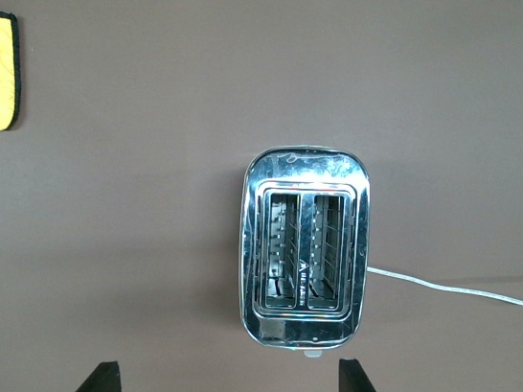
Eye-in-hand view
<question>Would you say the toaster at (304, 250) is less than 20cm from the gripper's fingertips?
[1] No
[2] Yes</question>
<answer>1</answer>
